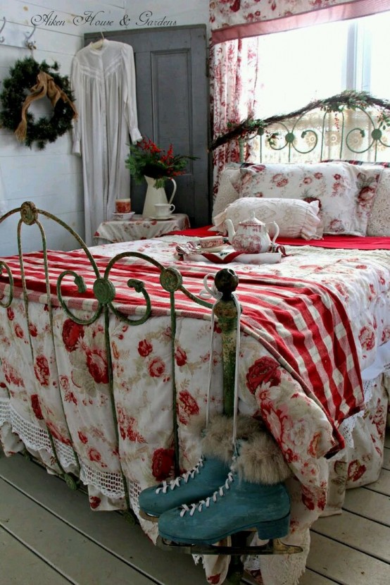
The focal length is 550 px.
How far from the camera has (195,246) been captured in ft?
7.93

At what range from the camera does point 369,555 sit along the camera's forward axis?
1518 millimetres

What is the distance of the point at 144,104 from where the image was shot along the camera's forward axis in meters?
3.71

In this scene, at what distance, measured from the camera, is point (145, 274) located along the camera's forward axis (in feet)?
6.23

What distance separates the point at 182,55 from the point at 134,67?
35 cm

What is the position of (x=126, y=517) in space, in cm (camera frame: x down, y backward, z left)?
(66, -161, 20)

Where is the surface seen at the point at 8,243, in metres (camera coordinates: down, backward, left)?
(-0.31, -3.46, 1.17)

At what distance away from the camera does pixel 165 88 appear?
143 inches

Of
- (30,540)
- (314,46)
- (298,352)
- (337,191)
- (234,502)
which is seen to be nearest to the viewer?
(234,502)

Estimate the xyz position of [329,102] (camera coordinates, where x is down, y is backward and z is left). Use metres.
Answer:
(-1.05, -3.05, -0.74)

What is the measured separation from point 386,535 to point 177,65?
3.01 meters

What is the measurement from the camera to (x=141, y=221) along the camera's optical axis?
3449mm

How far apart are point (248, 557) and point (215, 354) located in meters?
0.57

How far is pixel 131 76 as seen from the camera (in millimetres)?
3650

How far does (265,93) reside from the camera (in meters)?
3.35

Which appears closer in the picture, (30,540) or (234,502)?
(234,502)

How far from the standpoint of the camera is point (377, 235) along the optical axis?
2654mm

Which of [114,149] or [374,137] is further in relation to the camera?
[114,149]

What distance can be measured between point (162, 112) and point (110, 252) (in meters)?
1.59

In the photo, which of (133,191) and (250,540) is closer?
(250,540)

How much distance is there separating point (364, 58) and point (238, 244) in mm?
1541

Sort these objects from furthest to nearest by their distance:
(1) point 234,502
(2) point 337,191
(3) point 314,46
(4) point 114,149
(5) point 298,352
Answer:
(4) point 114,149 > (3) point 314,46 > (2) point 337,191 > (5) point 298,352 > (1) point 234,502

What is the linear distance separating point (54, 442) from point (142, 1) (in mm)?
3184
